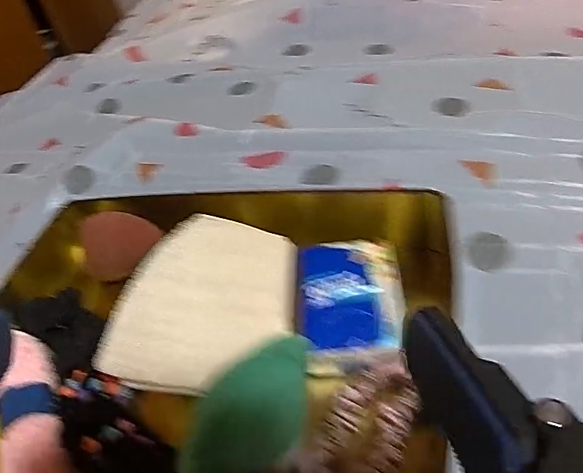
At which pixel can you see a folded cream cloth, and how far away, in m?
(211, 301), 0.248 m

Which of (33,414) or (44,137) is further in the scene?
(44,137)

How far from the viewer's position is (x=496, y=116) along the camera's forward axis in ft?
1.235

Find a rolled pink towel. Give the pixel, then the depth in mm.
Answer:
(25, 435), 209 mm

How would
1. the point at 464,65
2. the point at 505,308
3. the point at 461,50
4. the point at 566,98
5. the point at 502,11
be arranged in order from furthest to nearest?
the point at 502,11 > the point at 461,50 > the point at 464,65 > the point at 566,98 > the point at 505,308

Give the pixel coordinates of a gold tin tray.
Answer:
(438, 249)

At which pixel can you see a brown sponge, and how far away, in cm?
(115, 239), 30.0 cm

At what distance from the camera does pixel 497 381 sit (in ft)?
0.283

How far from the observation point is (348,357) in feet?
0.764

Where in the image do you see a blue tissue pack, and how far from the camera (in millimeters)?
[339, 295], 250 millimeters

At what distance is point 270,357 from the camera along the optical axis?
0.167 m

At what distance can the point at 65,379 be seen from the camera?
0.256m

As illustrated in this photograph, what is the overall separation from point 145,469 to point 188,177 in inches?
10.24

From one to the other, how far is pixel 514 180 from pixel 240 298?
0.700 ft

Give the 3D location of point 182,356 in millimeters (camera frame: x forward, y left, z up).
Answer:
(229, 52, -60)

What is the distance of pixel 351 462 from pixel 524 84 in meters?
0.367

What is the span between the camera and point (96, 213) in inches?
12.99

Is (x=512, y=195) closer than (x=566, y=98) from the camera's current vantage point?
Yes

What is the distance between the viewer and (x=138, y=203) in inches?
12.47

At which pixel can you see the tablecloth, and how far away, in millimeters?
[522, 105], 380 millimeters

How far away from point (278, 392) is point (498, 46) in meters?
0.479

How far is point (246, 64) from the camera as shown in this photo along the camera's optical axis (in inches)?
21.55

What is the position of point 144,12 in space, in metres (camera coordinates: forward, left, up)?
(0.822, 0.276, 0.429)
